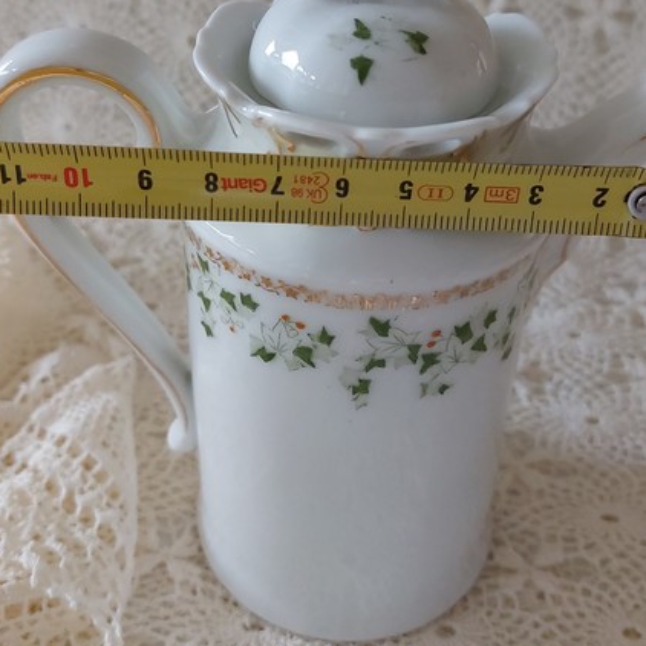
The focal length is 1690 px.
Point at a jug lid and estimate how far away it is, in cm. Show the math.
Pixel: (375, 35)
Endpoints: (256, 32), (495, 48)
Span in the image = √((495 − 256)² + (48 − 32)²) = 240 px
Physical span ≈ 3.8 cm
Distance from the camera = focal length × physical span ÷ span in the image = 1690 × 3.8 ÷ 240 = 26.8 cm
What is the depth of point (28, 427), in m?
0.353
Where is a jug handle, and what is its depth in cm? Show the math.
Pixel: (61, 231)
Endpoints: (55, 29), (175, 449)
Span in the image = √((175 − 55)² + (449 − 29)²) = 437 px
Physical span ≈ 7.3 cm
Distance from the camera = focal length × physical span ÷ span in the image = 1690 × 7.3 ÷ 437 = 28.2 cm
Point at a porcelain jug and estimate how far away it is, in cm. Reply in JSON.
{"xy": [343, 313], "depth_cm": 27.6}
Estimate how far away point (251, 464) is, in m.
0.302
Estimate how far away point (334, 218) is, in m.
0.266
